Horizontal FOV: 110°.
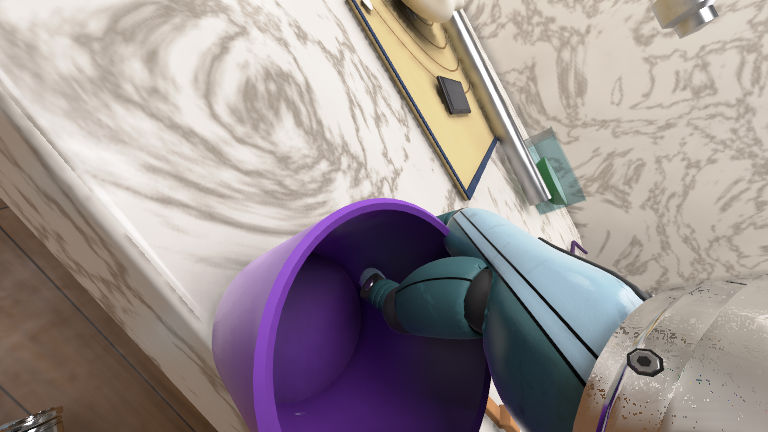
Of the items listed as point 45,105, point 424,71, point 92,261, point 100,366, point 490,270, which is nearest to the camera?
point 490,270

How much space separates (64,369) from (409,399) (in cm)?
83.0

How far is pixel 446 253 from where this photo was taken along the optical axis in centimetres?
11.5

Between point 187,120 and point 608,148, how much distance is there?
172.2 cm

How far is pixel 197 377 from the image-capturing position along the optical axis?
0.176 meters

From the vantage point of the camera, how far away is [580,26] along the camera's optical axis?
1196mm

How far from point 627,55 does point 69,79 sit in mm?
1707

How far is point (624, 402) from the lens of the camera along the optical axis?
38mm

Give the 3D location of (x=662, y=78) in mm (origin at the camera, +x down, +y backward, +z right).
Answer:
(-584, -1159, 1183)

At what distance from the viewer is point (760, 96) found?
41.98 inches

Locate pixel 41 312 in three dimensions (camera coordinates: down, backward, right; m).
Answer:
(0.198, -0.561, -0.704)

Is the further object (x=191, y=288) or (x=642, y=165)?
(x=642, y=165)

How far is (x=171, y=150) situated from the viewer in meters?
0.152

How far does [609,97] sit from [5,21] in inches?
67.79

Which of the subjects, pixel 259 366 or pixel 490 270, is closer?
pixel 259 366

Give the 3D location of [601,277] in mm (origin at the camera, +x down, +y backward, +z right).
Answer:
(14, -61, 48)

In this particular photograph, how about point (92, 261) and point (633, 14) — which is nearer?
point (92, 261)

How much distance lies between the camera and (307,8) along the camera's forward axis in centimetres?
30.7

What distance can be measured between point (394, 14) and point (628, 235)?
1.694 m

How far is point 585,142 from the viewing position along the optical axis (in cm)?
137.3

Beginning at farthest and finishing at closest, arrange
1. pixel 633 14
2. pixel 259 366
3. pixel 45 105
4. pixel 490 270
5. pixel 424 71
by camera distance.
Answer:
pixel 633 14 → pixel 424 71 → pixel 45 105 → pixel 490 270 → pixel 259 366

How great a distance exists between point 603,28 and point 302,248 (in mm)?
1670

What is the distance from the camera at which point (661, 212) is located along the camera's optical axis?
4.481 ft
